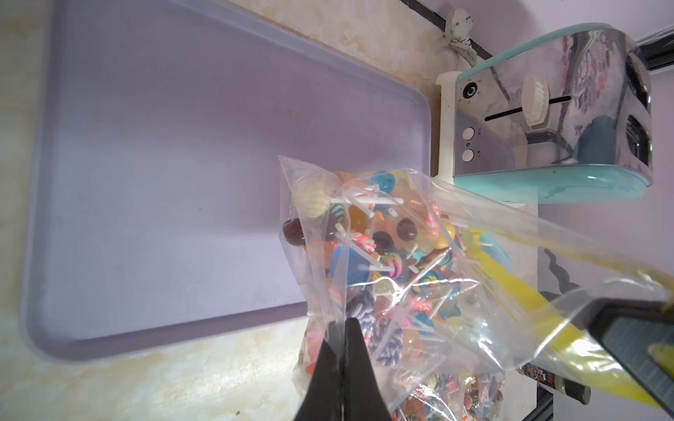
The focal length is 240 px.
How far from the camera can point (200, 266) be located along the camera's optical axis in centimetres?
20.0

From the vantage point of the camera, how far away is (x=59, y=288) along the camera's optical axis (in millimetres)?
158

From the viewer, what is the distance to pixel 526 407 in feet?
1.65

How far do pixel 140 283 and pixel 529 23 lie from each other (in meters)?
0.68

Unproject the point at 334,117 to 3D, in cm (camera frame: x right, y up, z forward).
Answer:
(-0.4, 9.2, 27.0)

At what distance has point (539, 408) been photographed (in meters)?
0.53

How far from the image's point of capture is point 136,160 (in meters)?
0.18

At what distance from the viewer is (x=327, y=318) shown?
8.8cm

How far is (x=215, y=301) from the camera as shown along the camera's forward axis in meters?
0.21

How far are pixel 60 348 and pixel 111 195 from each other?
0.329 ft

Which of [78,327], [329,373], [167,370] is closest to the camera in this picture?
[329,373]

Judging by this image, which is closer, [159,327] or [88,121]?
[88,121]

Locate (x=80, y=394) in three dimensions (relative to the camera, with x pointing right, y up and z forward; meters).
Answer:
(-0.180, -0.125, 0.165)

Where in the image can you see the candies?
(382,236)

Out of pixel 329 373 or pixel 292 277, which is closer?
pixel 329 373

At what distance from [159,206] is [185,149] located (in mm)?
47

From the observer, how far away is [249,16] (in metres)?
0.22

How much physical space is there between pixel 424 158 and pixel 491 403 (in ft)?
1.36
